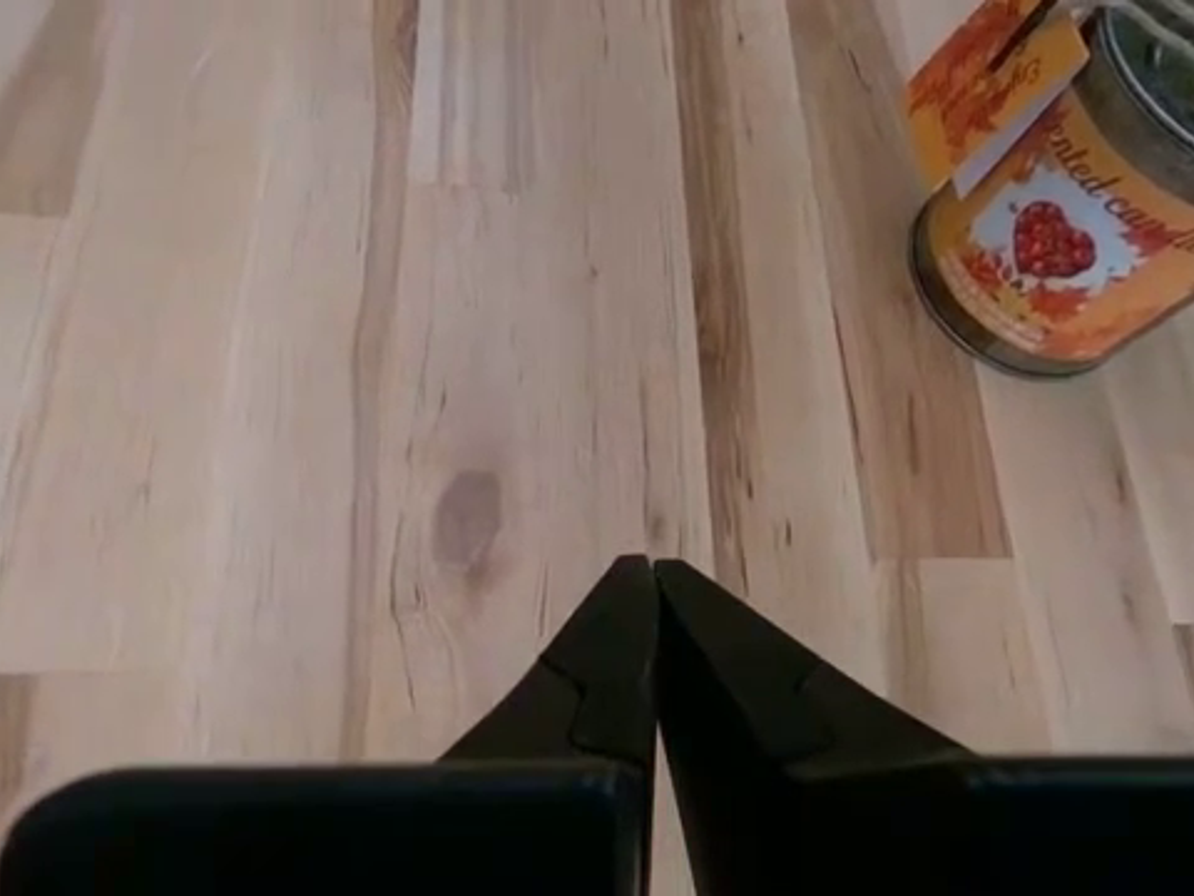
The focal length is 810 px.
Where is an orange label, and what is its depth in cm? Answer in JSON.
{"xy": [1073, 252], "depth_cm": 20.3}
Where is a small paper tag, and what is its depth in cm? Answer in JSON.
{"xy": [978, 108], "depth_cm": 20.7}
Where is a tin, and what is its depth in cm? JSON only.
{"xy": [1177, 170], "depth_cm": 17.5}
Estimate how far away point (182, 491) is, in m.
0.204
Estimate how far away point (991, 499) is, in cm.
23.2
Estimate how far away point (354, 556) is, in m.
0.204
